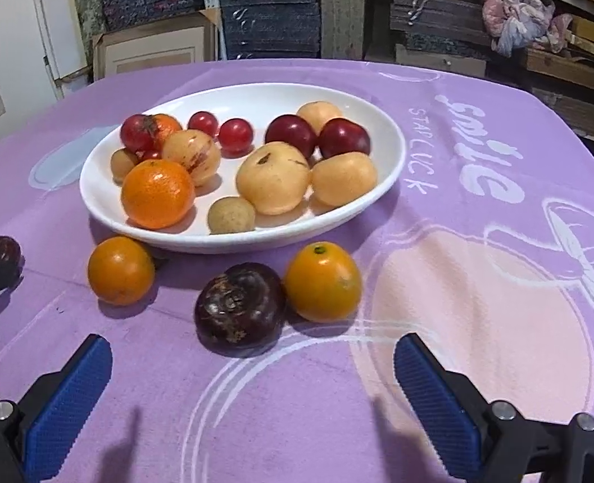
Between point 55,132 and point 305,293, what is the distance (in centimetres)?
48.8

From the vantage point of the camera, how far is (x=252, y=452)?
4.86 inches

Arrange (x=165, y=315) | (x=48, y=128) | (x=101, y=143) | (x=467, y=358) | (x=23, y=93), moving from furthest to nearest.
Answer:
1. (x=23, y=93)
2. (x=48, y=128)
3. (x=101, y=143)
4. (x=165, y=315)
5. (x=467, y=358)

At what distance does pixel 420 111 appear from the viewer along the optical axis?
1.267 feet

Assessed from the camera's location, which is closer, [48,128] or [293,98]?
[293,98]

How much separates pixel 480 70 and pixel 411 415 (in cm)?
131.1

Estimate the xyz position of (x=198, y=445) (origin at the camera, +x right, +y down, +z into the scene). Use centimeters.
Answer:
(-4.0, 8.8, 12.5)

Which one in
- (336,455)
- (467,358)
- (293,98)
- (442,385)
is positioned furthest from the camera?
(293,98)

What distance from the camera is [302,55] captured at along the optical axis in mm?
1225

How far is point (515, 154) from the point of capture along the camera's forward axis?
31.4 cm

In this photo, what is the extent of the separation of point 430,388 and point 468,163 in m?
0.265

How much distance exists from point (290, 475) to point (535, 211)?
26.7cm

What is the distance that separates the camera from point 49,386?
0.067 m

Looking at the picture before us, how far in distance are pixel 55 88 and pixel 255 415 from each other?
5.384 feet

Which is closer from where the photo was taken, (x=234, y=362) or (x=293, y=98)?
(x=234, y=362)

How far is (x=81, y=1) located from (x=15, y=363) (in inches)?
67.81

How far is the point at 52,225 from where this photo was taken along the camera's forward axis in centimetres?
24.0

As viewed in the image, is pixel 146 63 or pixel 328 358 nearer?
pixel 328 358

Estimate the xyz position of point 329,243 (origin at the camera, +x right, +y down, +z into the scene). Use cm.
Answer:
(1.5, 0.1, 16.5)

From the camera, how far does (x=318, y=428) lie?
132 millimetres

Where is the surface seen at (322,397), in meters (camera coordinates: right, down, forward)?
(0.013, 0.069, 0.143)

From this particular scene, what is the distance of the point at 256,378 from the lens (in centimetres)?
15.1

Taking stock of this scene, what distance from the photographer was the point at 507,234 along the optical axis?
22.0cm
